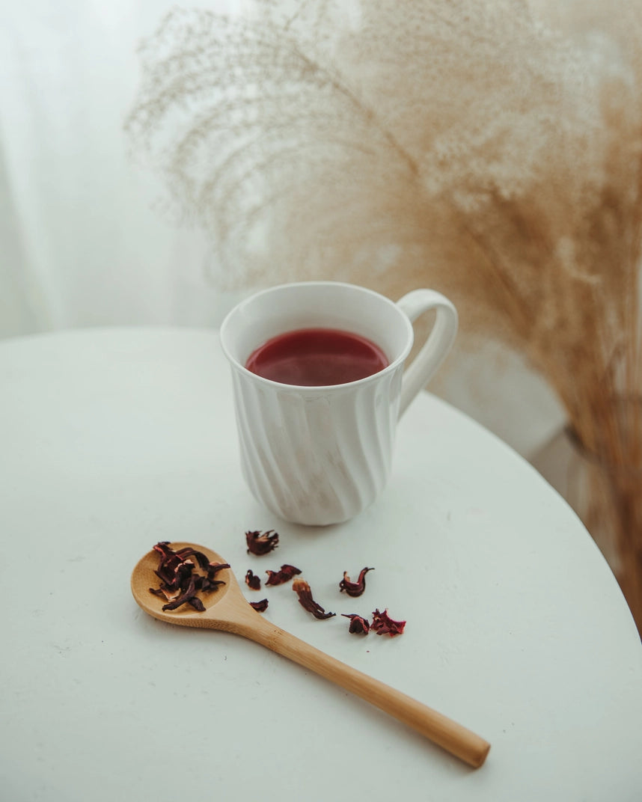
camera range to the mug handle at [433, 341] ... 0.52 metres
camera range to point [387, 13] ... 0.59 metres
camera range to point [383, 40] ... 0.60 metres
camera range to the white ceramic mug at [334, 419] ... 0.46 metres
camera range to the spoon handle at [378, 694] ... 0.43 metres
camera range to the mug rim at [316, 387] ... 0.45 metres
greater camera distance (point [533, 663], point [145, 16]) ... point [145, 16]
